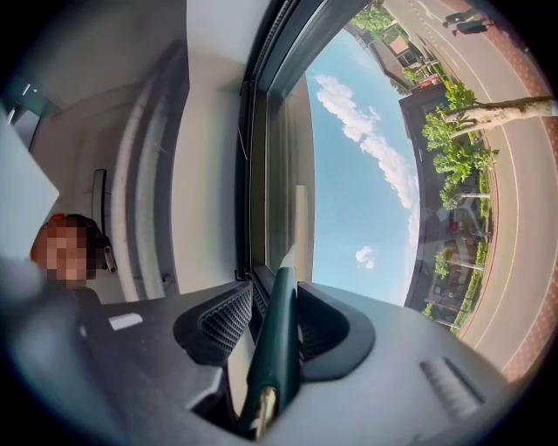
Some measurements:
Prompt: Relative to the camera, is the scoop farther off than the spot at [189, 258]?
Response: scoop not visible

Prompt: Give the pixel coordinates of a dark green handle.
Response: [279, 340]

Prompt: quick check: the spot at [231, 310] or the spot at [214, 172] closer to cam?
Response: spot at [231, 310]

